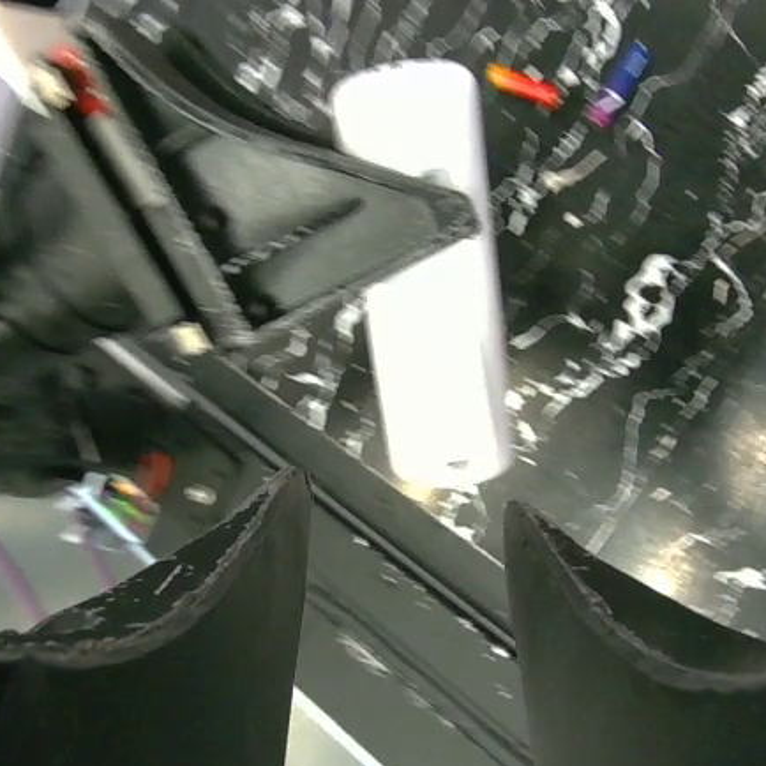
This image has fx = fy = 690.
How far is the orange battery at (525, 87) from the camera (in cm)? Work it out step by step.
Real span ≈ 4.8 cm
Edges: (487, 74), (562, 100)
Apparent span = √((562 - 487)² + (100 - 74)²) = 79 px
Distance = focal length × real span / apparent span = 690 × 4.8 / 79 = 41.9 cm
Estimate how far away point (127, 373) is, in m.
0.537
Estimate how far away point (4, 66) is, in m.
0.191
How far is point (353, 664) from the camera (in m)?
0.466
